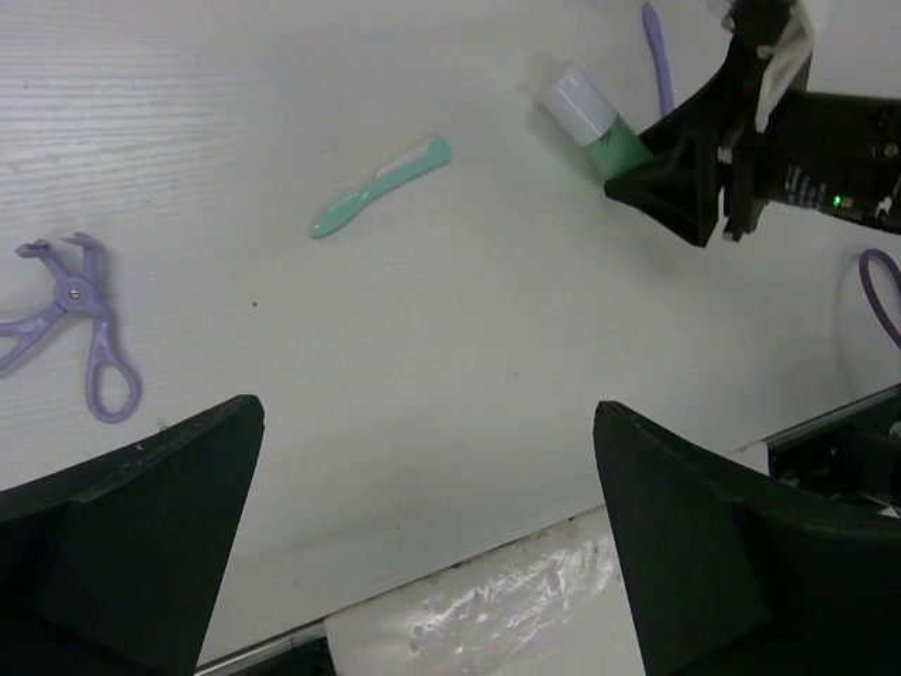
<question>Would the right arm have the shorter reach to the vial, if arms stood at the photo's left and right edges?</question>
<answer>yes</answer>
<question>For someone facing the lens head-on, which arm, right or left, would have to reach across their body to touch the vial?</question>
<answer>right</answer>
